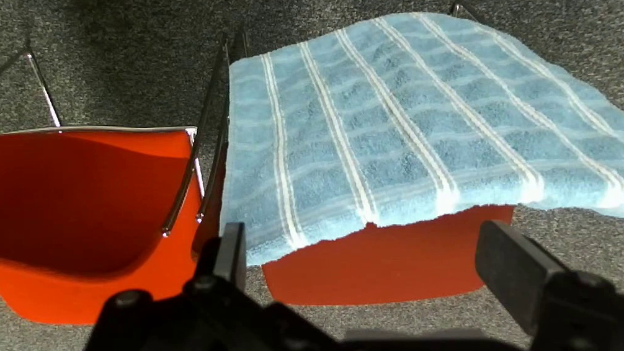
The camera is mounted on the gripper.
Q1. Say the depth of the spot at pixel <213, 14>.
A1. 0.950 meters, roughly.

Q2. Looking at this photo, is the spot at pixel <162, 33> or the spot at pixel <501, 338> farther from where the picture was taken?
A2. Probably the spot at pixel <501, 338>.

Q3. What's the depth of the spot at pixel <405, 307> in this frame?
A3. It's 1.572 meters away.

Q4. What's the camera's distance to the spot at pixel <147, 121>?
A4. Close to 1.081 meters.

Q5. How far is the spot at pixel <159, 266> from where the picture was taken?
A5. 0.742 meters from the camera.

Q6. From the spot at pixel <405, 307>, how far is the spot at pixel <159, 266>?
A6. Just about 1.079 meters.

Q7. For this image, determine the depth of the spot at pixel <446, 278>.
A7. About 0.824 meters from the camera.

